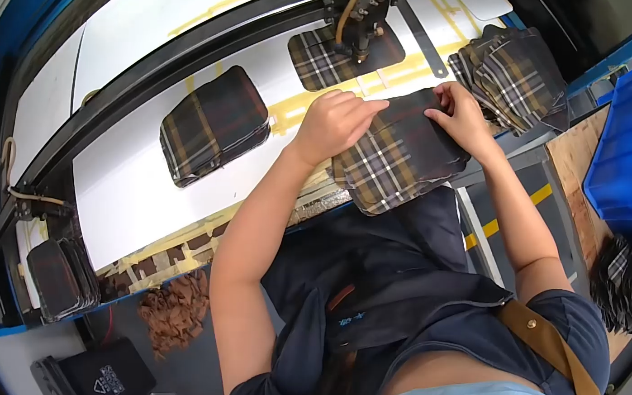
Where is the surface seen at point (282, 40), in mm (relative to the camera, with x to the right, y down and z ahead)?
(-74, -285, 455)

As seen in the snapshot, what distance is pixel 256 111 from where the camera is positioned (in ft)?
1.429

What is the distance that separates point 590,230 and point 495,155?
0.400 meters

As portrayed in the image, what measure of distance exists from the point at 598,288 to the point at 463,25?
2.213ft

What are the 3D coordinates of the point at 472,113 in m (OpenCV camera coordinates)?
(0.224, -0.120, 0.344)

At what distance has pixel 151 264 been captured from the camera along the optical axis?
0.437 meters

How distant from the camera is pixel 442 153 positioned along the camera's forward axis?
413 mm

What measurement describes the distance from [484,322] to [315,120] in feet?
1.078

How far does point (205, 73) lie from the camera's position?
458 mm

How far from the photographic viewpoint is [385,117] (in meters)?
0.421

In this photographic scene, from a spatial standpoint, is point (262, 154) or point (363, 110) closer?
point (363, 110)

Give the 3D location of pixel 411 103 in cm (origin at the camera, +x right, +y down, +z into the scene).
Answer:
(15.6, -15.6, 42.1)

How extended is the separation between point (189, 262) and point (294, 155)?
0.845ft

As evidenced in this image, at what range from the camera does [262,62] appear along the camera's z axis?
1.493 feet

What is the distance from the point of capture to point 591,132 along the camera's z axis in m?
0.416

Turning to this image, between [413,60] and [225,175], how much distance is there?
1.267ft

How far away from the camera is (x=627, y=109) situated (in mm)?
345

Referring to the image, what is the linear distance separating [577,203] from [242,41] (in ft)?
2.369

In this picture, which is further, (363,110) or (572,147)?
(572,147)

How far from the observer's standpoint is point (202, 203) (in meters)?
0.438
